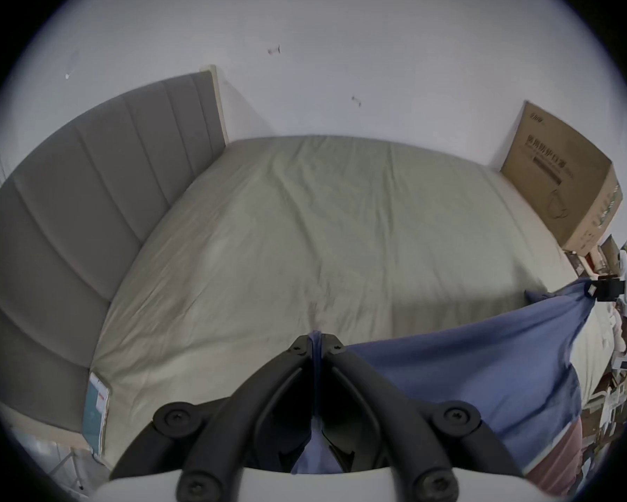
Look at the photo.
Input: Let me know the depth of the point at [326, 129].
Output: ~77.0 cm
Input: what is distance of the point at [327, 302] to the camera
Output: ~28.8 cm
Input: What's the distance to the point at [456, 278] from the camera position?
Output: ~31.0 cm
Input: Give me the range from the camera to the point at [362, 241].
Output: ~36.6 cm
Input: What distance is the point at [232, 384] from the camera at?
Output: ~20.8 cm
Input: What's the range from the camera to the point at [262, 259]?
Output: ~34.1 cm
